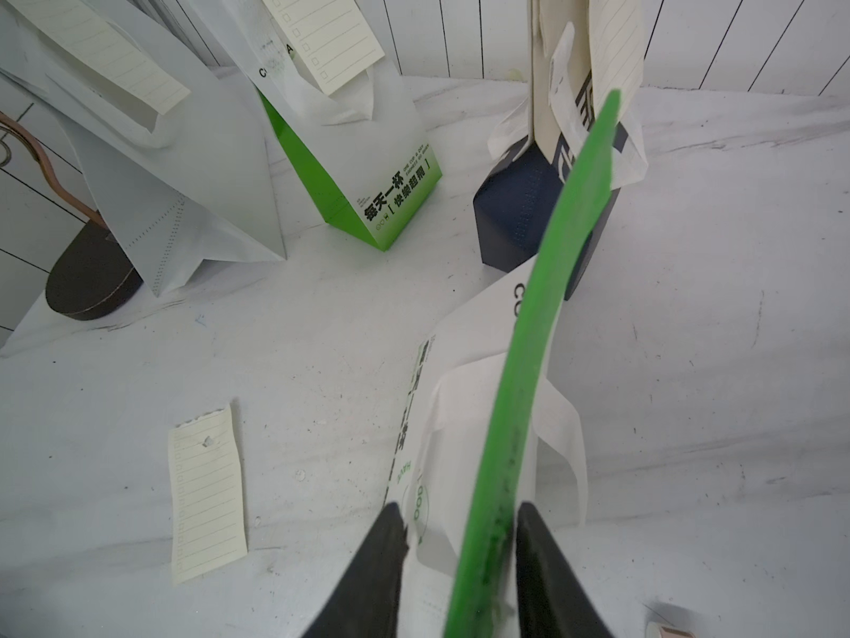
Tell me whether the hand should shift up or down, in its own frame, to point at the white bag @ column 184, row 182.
Up.

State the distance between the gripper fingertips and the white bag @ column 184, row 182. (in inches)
15 inches.

